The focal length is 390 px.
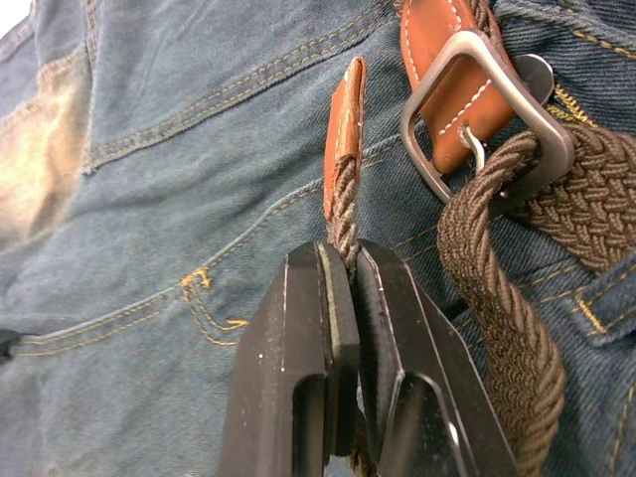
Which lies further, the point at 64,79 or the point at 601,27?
the point at 64,79

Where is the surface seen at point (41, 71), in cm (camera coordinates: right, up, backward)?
(-20.3, 12.4, -28.5)

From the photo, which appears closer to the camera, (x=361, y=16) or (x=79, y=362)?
(x=361, y=16)

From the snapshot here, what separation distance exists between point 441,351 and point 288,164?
11.4cm

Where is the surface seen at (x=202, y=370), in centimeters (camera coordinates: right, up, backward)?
(-4.9, -5.7, -16.9)

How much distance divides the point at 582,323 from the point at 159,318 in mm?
168

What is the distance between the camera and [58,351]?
21.9cm

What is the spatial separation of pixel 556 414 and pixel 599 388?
12 mm

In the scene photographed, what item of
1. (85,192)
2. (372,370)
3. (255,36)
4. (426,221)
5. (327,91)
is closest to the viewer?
(372,370)

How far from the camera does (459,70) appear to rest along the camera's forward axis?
0.102 meters

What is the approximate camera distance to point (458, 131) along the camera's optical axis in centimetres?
10.6

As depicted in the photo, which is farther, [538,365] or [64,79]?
[64,79]

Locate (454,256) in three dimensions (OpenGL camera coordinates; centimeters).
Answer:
(3.5, -0.5, -10.0)

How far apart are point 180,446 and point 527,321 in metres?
0.153

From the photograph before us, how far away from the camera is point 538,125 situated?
0.289 feet

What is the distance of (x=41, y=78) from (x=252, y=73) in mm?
206

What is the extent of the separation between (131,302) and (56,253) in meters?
0.083

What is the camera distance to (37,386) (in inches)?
8.89

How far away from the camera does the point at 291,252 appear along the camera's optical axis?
0.081 metres

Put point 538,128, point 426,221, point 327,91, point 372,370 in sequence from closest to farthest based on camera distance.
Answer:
point 372,370 < point 538,128 < point 426,221 < point 327,91

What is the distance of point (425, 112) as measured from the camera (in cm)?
11.8

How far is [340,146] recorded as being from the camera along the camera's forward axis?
92mm

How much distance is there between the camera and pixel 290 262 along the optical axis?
0.253 feet
